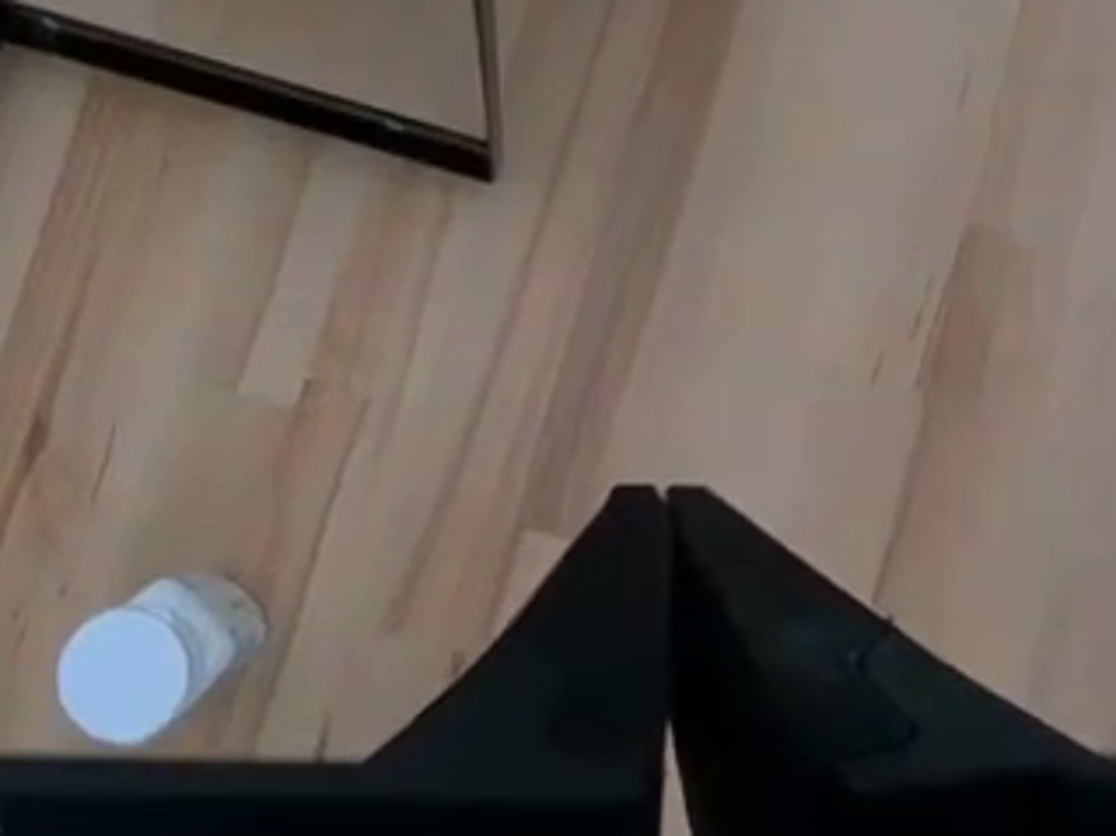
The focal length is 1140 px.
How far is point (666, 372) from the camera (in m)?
0.437
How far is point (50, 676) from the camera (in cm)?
41.1
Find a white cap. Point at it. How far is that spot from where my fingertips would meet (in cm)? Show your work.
Where the fingertips would meet: pixel (675, 550), depth ≈ 11.0 cm
White cap: pixel (131, 669), depth ≈ 33.3 cm
Forward = object depth - fingertip depth = 33.3 - 11.0 = 22.3 cm
Right of the fingertips ≈ -14.0 cm
Down from the fingertips ≈ 7.5 cm
Distance = √(forward² + right² + down²) = √(22.3² + (-14.0)² + 7.5²) = 27.4 cm
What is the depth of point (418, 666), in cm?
41.9
